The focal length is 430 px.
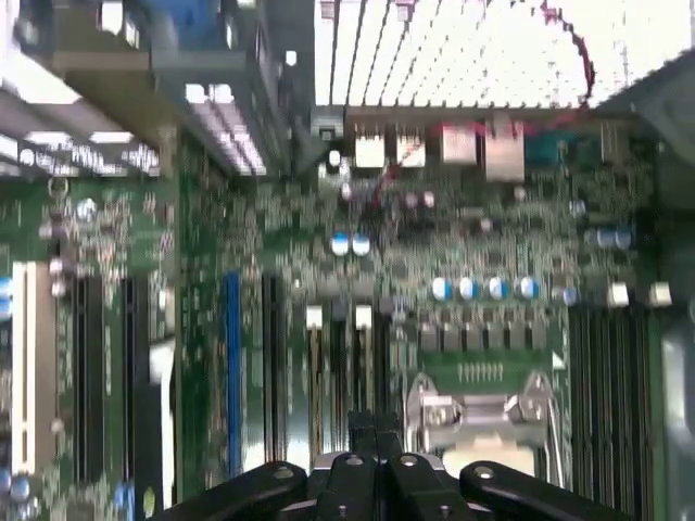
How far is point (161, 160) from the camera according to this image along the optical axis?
0.132 m

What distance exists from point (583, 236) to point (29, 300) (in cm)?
25.0

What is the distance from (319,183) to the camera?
7.85 inches

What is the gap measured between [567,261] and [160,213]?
0.631 feet

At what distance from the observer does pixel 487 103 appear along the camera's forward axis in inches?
6.45

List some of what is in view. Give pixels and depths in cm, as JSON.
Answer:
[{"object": "socket", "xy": [483, 417], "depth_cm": 19.6}]

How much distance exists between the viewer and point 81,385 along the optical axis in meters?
0.186

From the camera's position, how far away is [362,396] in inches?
7.70

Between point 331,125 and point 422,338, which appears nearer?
point 331,125

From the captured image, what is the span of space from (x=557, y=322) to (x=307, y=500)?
0.503 feet

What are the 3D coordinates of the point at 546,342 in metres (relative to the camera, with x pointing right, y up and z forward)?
(0.095, -0.037, 0.203)

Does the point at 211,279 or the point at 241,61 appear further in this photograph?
the point at 211,279

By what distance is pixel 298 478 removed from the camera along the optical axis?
0.338ft

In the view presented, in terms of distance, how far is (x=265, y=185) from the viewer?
19.8cm

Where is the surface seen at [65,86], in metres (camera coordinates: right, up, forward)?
(-0.068, 0.044, 0.103)

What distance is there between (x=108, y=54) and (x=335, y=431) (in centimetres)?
16.6

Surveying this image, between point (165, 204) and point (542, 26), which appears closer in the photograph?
point (542, 26)

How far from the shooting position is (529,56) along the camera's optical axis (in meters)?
0.128
